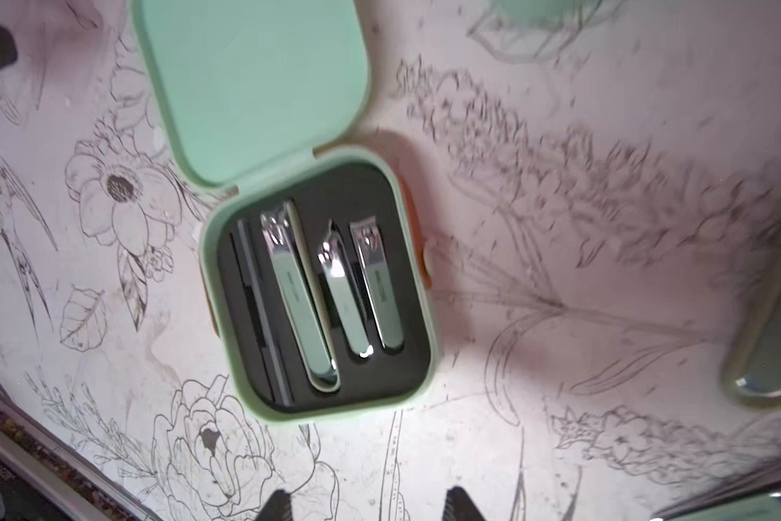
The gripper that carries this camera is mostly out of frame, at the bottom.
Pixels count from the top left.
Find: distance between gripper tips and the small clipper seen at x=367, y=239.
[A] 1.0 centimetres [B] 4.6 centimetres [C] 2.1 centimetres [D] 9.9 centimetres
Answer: [D]
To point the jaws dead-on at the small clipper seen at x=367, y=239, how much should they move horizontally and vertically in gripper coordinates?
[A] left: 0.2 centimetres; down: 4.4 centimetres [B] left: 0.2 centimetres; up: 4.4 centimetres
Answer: [B]
